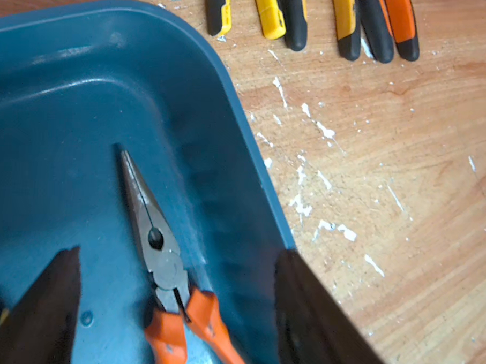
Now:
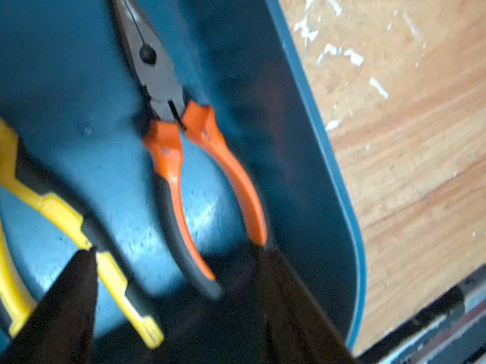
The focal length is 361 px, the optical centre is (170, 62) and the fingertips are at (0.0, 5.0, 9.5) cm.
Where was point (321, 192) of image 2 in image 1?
out of view
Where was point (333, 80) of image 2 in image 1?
[329, 257]
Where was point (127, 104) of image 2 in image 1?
[132, 290]
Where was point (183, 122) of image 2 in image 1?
[188, 313]
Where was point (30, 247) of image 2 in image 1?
out of view
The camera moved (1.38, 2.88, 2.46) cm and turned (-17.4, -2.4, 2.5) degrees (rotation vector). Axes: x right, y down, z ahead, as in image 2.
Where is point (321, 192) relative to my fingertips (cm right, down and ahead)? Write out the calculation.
In image 1: out of view, so can't triangulate
Estimated depth ≈ 15.4 cm
Right of the camera ≈ 6.5 cm
Down from the camera ≈ 5.2 cm
From the fingertips = (right, down, depth) - fingertips = (6.5, 5.2, 15.4) - (0.0, 5.0, 9.5) = (6.5, 0.2, 5.9) cm
Is that point where the fingertips would close? no
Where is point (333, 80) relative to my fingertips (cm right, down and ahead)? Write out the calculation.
In image 1: (329, 257)
Lens distortion: small, but non-square pixels can throw off triangulation
Estimated depth ≈ 22.9 cm
Right of the camera = (x - centre x) * depth / focal length = (333 - 170) * 22.9 / 361 = 10.3 cm
Down from the camera = (y - centre y) * depth / focal length = (80 - 62) * 22.9 / 361 = 1.1 cm
From the fingertips = (right, down, depth) - fingertips = (10.3, 1.1, 22.9) - (0.0, 5.0, 9.5) = (10.3, -3.9, 13.4) cm
Is that point where the fingertips would close? no
